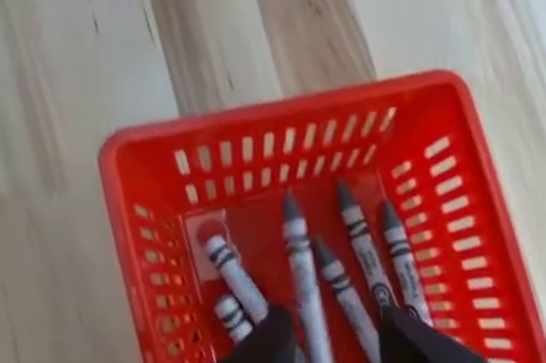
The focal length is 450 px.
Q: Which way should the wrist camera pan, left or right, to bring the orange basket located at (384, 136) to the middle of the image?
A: right
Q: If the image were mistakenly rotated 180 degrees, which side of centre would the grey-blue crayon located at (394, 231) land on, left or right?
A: left
